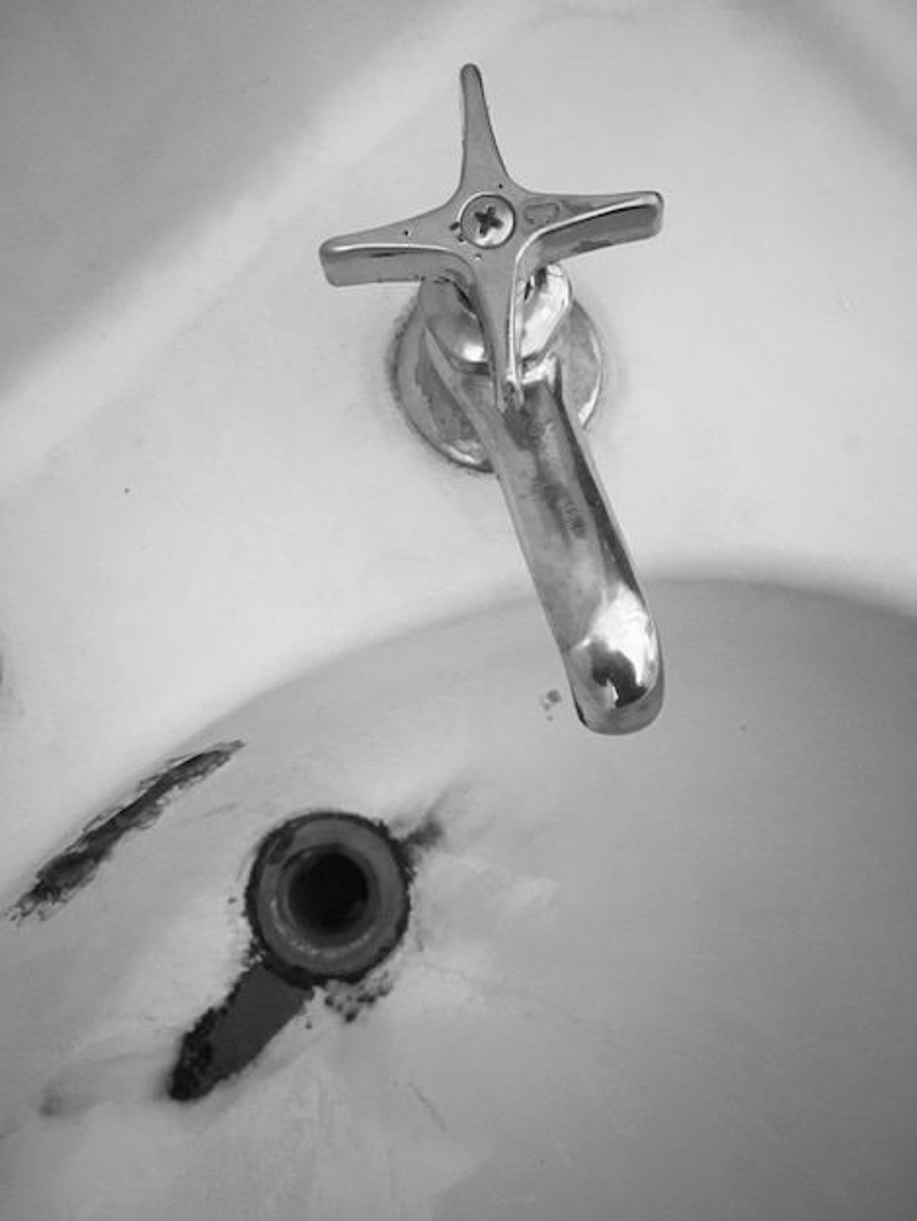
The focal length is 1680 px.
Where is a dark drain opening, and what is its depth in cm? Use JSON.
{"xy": [328, 898], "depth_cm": 42.0}
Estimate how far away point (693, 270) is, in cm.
37.0
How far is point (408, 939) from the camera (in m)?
0.424
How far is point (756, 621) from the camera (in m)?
0.382
